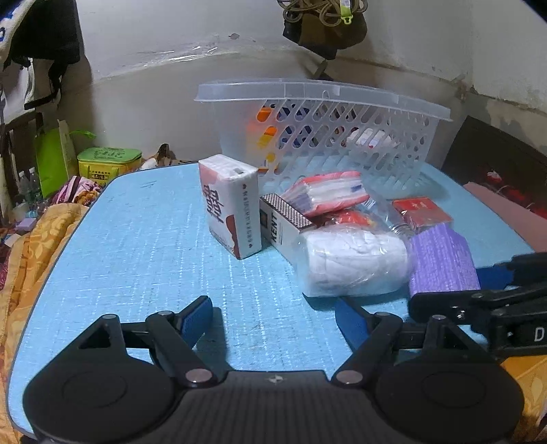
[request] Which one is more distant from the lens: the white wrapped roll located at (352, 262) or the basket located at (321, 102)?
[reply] basket
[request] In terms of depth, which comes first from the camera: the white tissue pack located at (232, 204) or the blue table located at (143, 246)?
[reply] white tissue pack
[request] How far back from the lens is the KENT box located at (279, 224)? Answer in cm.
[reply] 19.8
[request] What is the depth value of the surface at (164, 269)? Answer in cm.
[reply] 19.6
